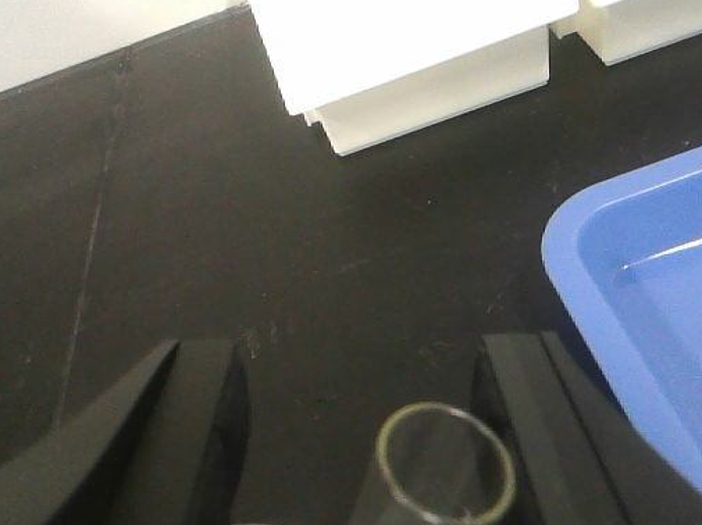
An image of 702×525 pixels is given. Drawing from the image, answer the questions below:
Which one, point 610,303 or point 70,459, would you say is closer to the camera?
point 70,459

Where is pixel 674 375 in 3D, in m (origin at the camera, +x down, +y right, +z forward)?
(0.040, 0.116, 0.250)

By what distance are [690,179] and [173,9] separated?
458mm

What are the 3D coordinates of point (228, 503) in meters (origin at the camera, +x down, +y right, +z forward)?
(0.034, -0.017, 0.100)

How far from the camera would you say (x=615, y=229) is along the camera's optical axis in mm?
272

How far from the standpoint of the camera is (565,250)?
0.874 ft

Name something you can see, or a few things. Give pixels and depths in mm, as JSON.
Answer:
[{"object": "test tube", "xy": [445, 489], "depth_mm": 89}]

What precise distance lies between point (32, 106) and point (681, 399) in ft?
1.850

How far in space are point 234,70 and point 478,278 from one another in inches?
12.17

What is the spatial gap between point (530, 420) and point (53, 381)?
31.8cm

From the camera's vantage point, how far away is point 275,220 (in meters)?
0.382

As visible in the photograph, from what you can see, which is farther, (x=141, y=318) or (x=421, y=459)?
(x=141, y=318)

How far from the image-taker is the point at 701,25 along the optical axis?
1.163ft

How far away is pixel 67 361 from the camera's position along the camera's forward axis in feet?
1.182

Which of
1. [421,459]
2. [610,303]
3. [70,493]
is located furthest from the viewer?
[610,303]

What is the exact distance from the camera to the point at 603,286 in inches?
10.81

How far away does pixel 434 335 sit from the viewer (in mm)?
295

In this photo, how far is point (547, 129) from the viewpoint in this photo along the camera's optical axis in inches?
14.12
